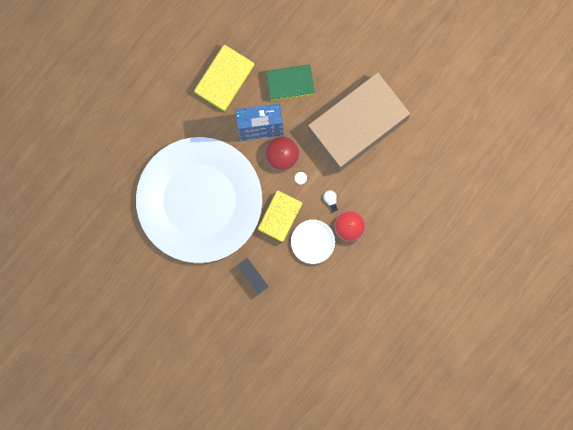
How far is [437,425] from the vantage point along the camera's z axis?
144.89 inches

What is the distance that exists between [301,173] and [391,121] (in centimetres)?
21.8

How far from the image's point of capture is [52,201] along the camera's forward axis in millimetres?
3726

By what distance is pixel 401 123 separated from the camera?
3695mm

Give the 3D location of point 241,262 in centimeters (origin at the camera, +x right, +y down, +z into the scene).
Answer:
(-8.9, 9.3, 368.1)

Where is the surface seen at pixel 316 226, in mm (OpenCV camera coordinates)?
(60, 22, 3710)

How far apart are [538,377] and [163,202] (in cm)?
81.9

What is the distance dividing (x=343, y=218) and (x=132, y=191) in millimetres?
427

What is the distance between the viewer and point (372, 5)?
3755mm

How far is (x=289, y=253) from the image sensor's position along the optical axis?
3.71 m

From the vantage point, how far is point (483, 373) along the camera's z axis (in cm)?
368.9

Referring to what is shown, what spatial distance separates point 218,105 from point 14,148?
417 mm

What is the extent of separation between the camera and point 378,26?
3751 millimetres

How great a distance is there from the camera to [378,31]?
3.75 m

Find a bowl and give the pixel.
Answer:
(312, 241)
